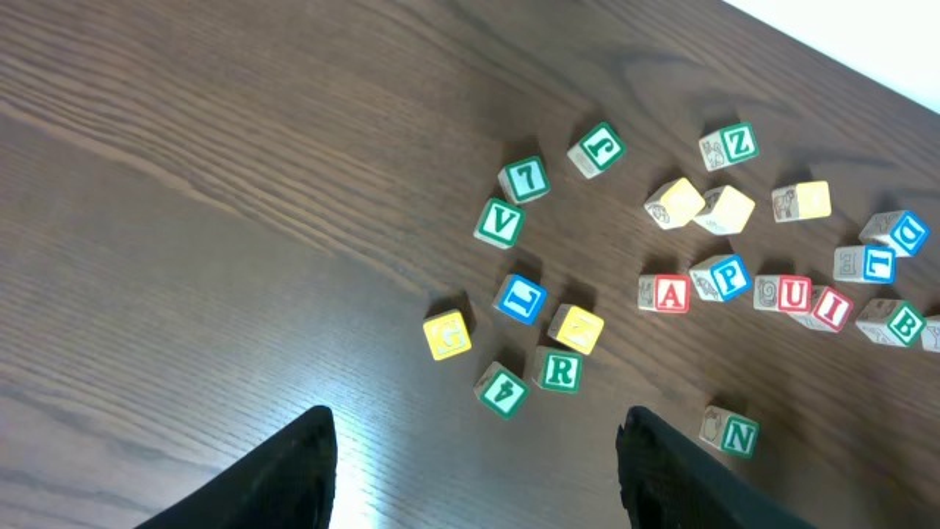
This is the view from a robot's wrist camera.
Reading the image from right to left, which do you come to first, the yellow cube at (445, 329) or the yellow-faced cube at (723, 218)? The yellow-faced cube
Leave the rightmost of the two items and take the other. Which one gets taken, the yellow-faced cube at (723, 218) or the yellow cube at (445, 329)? The yellow cube
